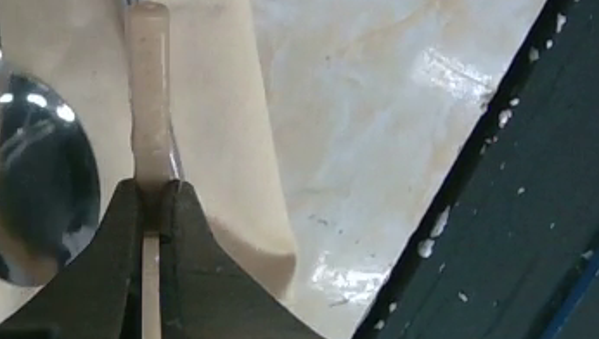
Depth to the spot at x=42, y=4, please. Measure in millimeters. 160 millimetres
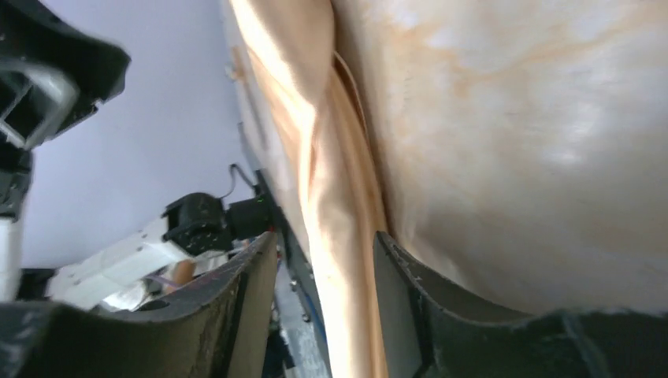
Depth to the spot at x=187, y=168, please. Measure in millimeters. 785 millimetres
